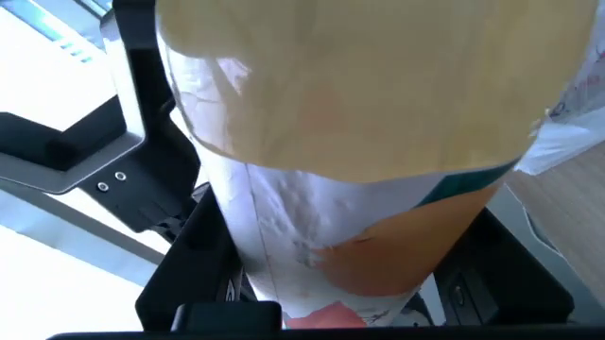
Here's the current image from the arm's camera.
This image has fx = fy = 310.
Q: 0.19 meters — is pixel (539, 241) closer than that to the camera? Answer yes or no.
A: no
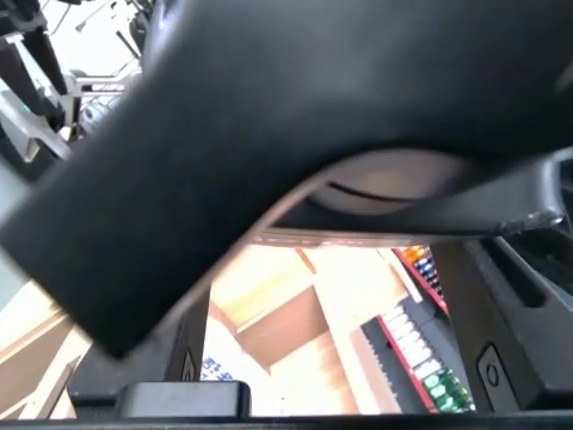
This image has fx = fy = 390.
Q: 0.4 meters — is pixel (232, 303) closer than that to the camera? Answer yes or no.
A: no
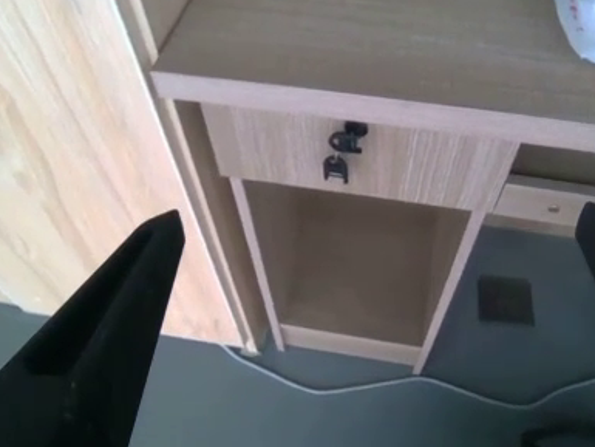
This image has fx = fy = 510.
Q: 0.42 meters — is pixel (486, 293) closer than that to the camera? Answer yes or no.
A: no
